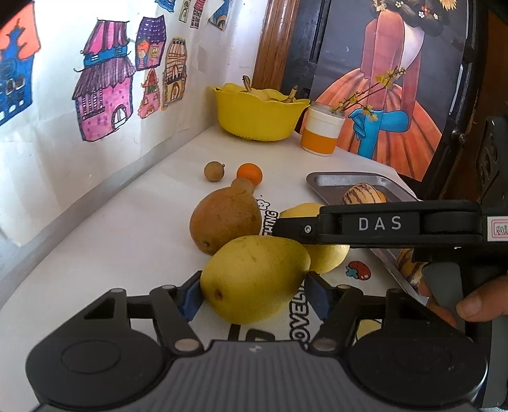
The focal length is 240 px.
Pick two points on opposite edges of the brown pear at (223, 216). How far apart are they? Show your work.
Actual size ≈ 5.8 cm
Endpoints: (189, 232), (257, 202)
Size in the image = √((257 - 189)² + (232 - 202)²) = 74 px
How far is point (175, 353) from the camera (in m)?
0.054
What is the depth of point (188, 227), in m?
0.212
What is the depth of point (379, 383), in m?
0.040
